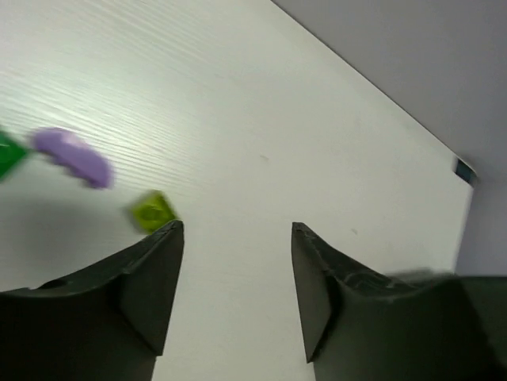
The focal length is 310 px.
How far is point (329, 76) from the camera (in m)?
0.41
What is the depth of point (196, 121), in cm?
31.1
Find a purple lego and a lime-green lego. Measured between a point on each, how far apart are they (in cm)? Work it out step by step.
Purple lego: at (69, 152), depth ≈ 22.5 cm
Lime-green lego: at (154, 210), depth ≈ 27.8 cm
Difference across the image ≈ 6.5 cm
Depth difference = 27.8 − 22.5 = 5.3 cm
Total distance = √(difference across the image² + depth difference²) = √(6.5² + 5.3²) = 8.4 cm
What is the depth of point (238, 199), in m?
0.35
